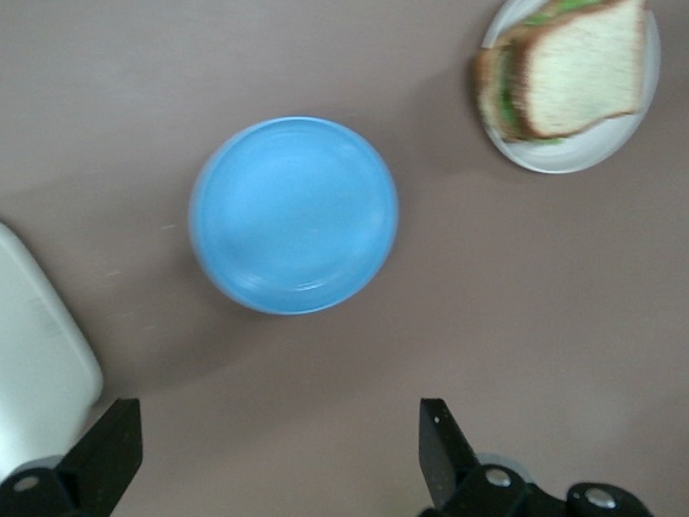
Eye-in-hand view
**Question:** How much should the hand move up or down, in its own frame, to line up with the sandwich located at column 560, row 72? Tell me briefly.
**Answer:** You'd move 18.0 centimeters up.

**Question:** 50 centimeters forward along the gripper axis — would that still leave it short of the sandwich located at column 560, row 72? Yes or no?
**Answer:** no

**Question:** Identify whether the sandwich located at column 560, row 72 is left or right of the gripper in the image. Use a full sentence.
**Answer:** The sandwich located at column 560, row 72 lies to the gripper's right.

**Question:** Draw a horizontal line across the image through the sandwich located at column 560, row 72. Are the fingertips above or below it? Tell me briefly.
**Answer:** In the image, the fingertips are below the sandwich located at column 560, row 72.

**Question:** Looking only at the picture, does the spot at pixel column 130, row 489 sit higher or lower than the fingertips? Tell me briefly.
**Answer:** The spot at pixel column 130, row 489 is lower in the picture.

